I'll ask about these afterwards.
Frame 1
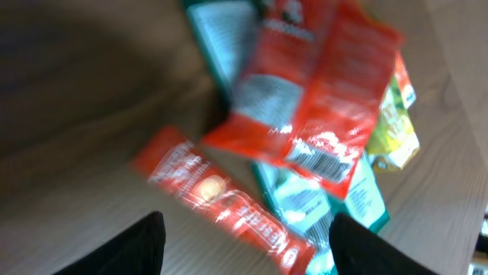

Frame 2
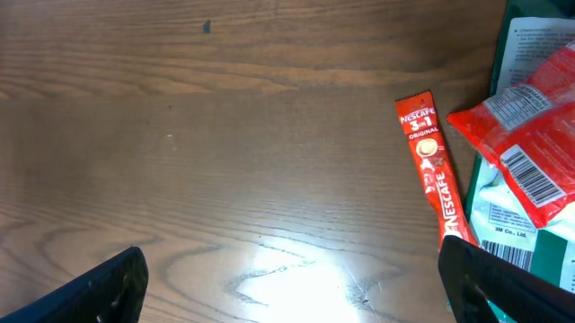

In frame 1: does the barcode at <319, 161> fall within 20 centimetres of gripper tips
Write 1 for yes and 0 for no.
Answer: 1
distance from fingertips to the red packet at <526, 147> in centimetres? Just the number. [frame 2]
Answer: 21.1
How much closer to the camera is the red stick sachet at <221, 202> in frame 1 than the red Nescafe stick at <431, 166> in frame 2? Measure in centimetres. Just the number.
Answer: 9.6
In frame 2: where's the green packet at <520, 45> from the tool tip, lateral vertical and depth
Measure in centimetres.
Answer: right by 20.3 / up by 5.8 / forward by 19.8
